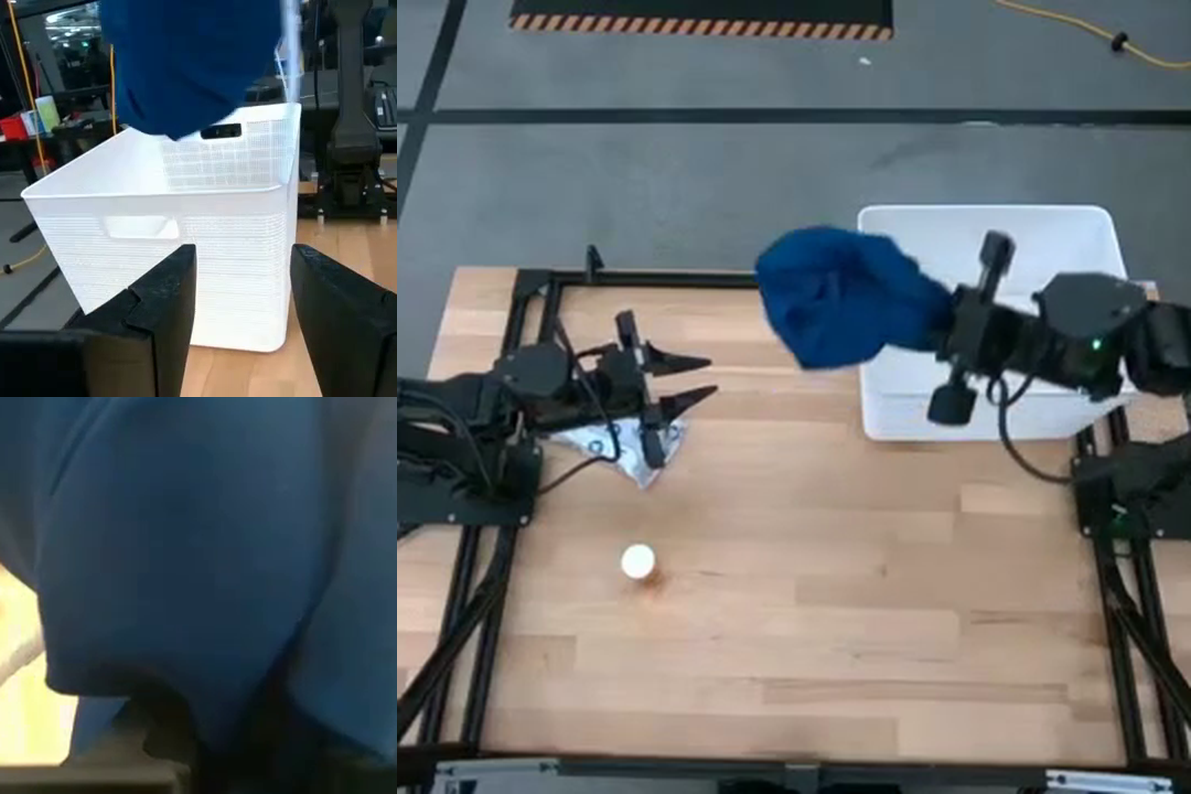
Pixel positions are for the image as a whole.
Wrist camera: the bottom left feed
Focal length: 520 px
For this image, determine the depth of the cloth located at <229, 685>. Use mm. It's 81 mm away.
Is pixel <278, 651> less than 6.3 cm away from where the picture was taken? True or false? False.
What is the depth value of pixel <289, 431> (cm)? 7.2 cm or so.
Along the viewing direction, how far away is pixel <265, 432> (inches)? Its depth is about 2.8 in.
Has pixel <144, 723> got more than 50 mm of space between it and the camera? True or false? True.
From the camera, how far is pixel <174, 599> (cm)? 8.0 cm, roughly.
